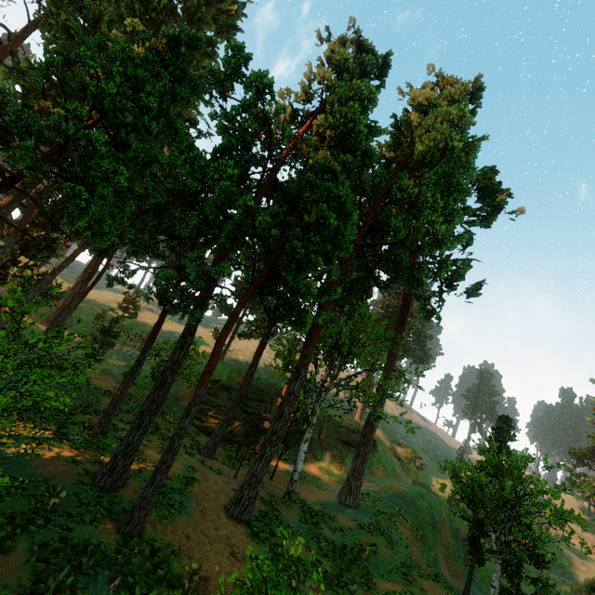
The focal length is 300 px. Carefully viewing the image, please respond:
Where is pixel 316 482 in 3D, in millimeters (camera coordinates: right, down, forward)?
(2210, 21509, 34500)

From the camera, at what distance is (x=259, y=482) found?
17.2 meters

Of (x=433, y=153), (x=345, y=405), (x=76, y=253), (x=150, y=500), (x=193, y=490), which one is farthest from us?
(x=345, y=405)

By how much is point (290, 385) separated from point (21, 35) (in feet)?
173

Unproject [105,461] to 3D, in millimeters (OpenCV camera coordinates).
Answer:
(-10123, 8653, 15688)

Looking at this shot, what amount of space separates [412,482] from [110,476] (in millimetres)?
54104

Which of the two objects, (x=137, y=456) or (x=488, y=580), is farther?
(x=488, y=580)

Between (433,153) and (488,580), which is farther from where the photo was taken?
(488,580)

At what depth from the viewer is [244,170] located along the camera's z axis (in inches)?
920

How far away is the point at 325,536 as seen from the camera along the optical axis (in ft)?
64.0

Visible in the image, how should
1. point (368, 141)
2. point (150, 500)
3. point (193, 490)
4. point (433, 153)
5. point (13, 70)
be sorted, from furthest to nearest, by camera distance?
point (13, 70) → point (433, 153) → point (368, 141) → point (193, 490) → point (150, 500)

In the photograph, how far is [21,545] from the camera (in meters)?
9.45

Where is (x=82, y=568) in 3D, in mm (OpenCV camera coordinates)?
(-6760, 8512, 9344)

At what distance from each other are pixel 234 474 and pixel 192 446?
13.9 feet

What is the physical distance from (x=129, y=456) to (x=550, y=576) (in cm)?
5319

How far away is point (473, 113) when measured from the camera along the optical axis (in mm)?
28766

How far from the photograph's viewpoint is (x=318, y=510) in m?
24.6

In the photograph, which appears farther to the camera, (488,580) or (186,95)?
(488,580)

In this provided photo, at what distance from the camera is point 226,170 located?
1750 cm

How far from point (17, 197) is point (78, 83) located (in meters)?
32.3

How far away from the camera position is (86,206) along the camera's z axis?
13312mm

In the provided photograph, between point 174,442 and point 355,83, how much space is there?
23.9 meters

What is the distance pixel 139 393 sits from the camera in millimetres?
34406
